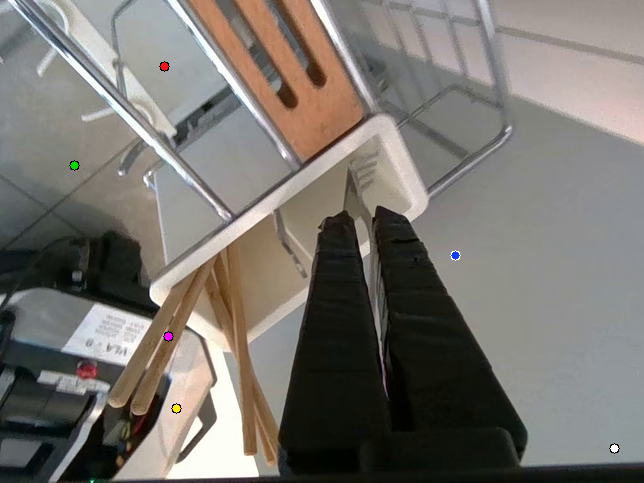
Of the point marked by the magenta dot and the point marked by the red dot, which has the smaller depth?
point marked by the magenta dot
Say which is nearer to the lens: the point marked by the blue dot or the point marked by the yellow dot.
point marked by the blue dot
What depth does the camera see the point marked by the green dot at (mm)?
734
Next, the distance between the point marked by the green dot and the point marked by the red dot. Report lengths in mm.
289
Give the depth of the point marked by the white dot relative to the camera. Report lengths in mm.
169
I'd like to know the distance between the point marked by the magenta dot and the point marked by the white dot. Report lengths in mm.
202
